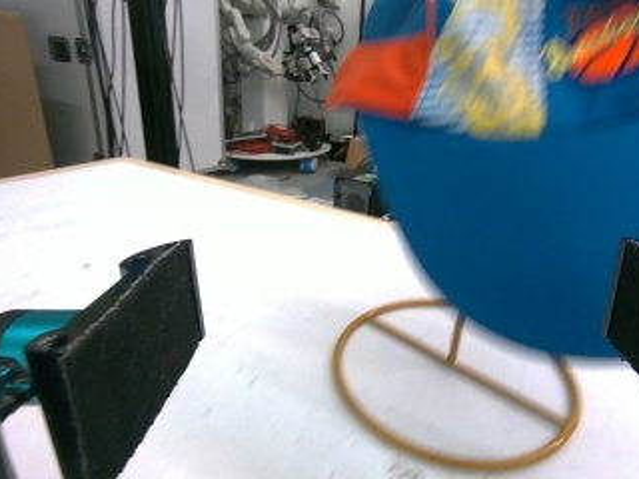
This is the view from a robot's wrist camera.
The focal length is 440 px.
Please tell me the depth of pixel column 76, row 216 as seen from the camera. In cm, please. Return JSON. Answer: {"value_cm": 52}
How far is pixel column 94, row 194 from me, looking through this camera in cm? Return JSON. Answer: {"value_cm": 59}
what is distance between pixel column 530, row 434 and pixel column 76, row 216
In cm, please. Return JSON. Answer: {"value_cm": 50}
